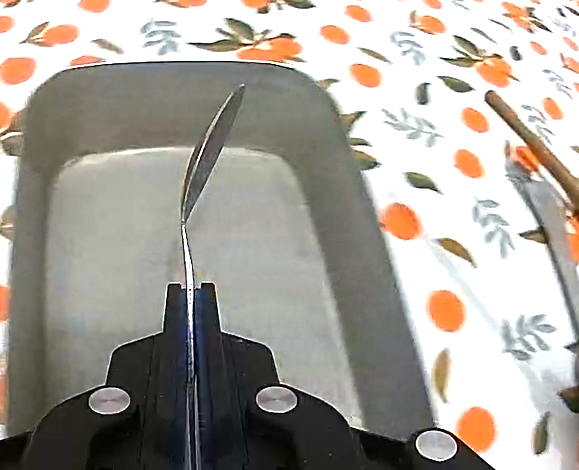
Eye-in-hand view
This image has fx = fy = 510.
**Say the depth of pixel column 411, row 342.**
about 161 mm

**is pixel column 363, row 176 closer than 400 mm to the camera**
yes

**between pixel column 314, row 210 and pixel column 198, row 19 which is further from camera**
pixel column 198, row 19

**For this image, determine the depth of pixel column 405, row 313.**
about 165 mm

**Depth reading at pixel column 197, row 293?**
about 119 mm

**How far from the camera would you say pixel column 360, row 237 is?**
about 190 mm

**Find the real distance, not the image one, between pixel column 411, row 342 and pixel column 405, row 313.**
about 10 mm

